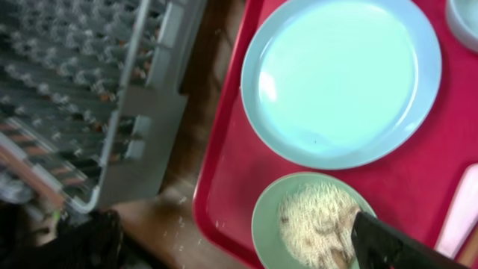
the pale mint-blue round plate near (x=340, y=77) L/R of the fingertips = right
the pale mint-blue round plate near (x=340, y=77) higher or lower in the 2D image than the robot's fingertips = higher
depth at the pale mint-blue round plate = 9.9 in
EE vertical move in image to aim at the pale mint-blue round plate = up
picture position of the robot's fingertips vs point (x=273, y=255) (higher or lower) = higher
